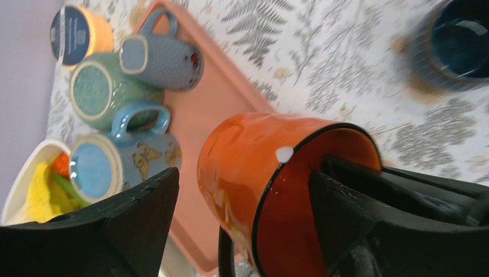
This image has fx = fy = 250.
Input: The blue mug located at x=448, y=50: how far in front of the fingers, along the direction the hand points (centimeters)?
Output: Around 14.9 centimeters
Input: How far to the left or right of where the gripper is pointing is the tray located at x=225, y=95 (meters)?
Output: 0.026 meters left
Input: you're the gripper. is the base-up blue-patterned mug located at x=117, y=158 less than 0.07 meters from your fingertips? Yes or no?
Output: No
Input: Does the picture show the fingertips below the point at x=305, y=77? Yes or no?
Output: Yes
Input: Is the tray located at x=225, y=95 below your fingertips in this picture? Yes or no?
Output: No
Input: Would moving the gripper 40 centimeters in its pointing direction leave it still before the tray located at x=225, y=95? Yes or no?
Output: No
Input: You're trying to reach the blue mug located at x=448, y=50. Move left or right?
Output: Right
